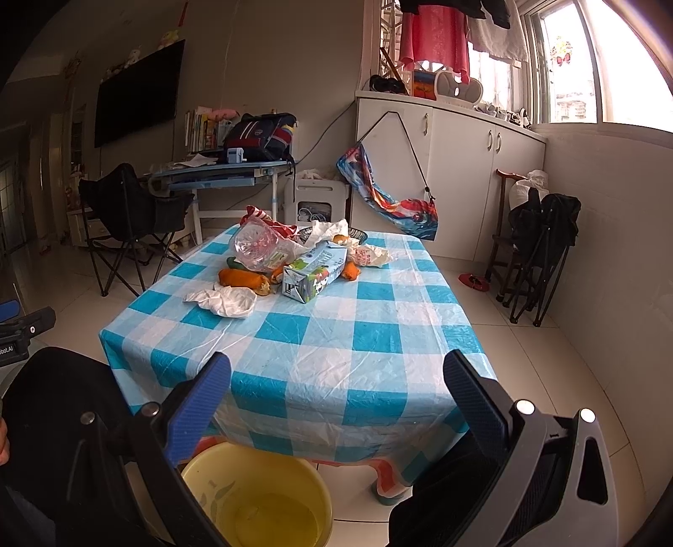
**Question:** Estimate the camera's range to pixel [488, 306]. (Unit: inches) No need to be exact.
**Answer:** 46 in

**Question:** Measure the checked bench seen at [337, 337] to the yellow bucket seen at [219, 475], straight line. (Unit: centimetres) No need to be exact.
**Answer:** 31 cm

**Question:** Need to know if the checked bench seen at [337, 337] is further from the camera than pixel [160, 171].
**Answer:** nope

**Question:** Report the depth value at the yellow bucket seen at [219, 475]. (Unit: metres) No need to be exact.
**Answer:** 0.30 m

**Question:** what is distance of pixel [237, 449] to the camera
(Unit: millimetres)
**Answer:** 306 mm

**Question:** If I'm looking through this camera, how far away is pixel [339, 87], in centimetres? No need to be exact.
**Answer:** 127 cm

